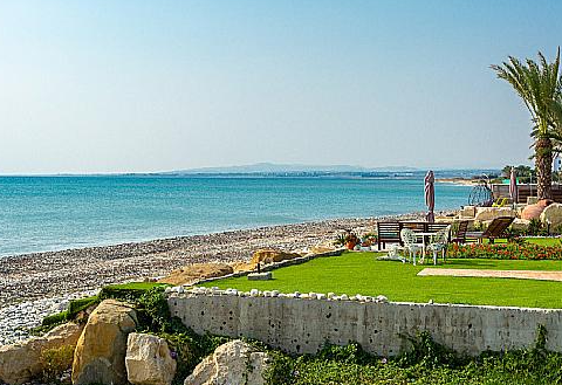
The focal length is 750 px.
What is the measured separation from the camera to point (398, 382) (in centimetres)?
1128

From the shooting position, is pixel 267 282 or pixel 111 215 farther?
pixel 111 215

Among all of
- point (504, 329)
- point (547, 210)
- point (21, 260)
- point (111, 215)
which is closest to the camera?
point (504, 329)

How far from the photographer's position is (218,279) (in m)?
15.3

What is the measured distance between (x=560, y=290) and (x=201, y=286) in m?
6.49

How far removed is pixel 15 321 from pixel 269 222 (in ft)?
138

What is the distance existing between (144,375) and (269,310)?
2.34m

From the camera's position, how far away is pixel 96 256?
3361cm

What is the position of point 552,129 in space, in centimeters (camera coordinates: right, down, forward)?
(1204, -281, 3354)

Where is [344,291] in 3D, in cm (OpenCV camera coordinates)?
(115, 179, 1355)

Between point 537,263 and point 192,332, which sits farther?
point 537,263

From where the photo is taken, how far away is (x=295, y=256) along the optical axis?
63.6 feet

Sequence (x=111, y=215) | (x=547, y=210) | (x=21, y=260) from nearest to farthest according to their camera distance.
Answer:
(x=547, y=210)
(x=21, y=260)
(x=111, y=215)

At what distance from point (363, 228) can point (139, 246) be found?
44.0 ft

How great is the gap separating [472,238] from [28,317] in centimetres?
1240

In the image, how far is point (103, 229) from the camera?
51.3 m

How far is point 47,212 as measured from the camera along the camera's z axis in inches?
2748

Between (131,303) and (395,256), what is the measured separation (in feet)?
23.1

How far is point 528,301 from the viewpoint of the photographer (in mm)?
12068

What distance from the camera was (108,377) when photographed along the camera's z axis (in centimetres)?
1226

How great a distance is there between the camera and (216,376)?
38.4 ft

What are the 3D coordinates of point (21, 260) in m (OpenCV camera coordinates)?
(-10.99, 2.88, 31.88)

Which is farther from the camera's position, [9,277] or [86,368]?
[9,277]
